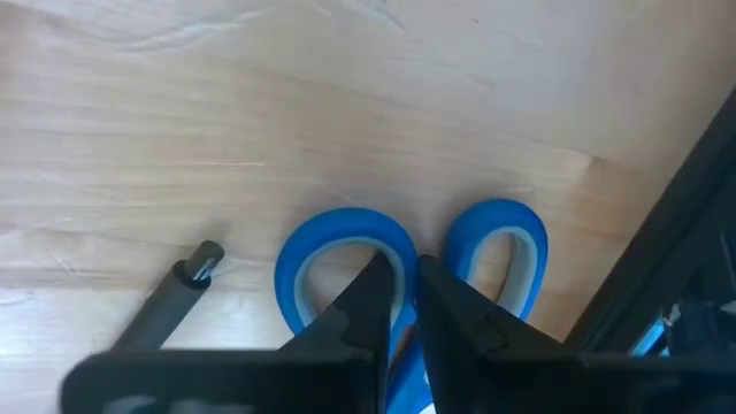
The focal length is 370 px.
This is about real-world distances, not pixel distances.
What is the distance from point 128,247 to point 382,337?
0.059 metres

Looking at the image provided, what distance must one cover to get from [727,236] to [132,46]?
15.8 cm

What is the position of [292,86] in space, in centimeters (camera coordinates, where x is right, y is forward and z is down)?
(-1.4, 7.3, -2.3)

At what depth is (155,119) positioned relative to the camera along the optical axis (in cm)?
7.2

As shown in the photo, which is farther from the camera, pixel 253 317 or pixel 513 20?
pixel 253 317

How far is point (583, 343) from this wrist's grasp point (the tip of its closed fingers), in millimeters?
61

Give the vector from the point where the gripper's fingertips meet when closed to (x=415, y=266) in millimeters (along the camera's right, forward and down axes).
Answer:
(2, -15, -3)

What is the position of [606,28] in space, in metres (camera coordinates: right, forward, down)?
(0.050, 0.076, -0.037)

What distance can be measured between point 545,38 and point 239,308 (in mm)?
92

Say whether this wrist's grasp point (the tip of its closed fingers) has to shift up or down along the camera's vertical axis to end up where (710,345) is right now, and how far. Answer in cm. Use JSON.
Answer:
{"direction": "down", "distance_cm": 2.4}

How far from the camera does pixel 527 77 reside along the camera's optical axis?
0.078 meters

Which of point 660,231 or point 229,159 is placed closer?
point 229,159

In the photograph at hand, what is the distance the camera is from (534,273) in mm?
99

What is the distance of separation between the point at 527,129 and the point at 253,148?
60 millimetres

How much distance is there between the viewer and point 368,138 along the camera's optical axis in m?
0.079

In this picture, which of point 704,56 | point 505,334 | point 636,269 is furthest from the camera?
point 636,269

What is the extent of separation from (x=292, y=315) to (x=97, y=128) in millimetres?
56

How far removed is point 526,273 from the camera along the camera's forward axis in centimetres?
10.0

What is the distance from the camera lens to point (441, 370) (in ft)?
0.263

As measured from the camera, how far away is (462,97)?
0.078m

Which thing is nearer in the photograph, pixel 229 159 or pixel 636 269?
pixel 229 159

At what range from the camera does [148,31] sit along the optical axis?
0.065 metres

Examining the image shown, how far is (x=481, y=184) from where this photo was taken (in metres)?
0.088

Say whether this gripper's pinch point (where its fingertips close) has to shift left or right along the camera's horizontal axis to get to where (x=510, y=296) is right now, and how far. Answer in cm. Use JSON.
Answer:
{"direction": "right", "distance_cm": 2.9}

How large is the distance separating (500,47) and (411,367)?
8.3 centimetres

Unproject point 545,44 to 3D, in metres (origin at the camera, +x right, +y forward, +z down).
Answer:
(0.037, 0.076, -0.033)

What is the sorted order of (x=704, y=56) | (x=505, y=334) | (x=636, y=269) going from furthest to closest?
(x=636, y=269)
(x=704, y=56)
(x=505, y=334)
